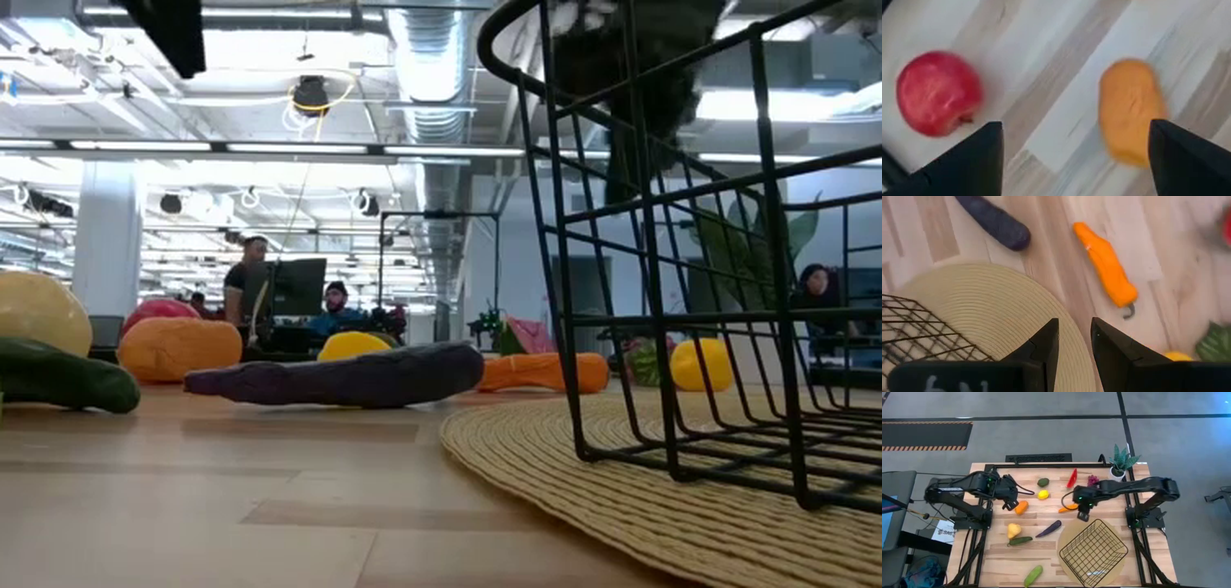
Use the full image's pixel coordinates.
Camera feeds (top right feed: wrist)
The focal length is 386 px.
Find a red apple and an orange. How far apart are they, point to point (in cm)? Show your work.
Red apple: at (939, 93), depth ≈ 34.3 cm
Orange: at (1131, 108), depth ≈ 31.1 cm
Difference across the image ≈ 16.4 cm
Depth difference = 34.3 - 31.1 = 3.2 cm
Straight-line distance = √(difference across the image² + depth difference²) = √(16.4² + 3.2²) = 16.7 cm
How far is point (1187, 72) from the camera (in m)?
0.35
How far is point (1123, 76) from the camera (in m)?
0.32
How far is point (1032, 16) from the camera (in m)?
0.40
